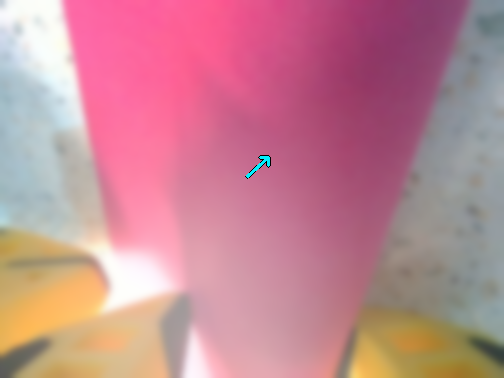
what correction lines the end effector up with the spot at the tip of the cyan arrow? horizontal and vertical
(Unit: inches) 0.1 inches to the right and 1.9 inches up in the gripper's own frame.
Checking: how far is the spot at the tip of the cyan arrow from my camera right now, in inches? 2.6 inches from the camera.
